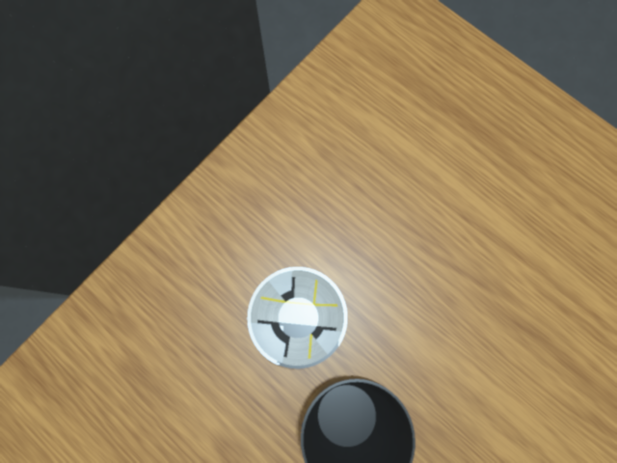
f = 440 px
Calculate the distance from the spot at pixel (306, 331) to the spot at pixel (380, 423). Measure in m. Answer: 0.119
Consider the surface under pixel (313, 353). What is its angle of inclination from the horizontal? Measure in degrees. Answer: 63
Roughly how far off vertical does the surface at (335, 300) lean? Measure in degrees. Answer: 26
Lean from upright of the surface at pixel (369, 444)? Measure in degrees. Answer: 20
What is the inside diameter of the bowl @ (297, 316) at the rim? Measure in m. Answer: 0.093
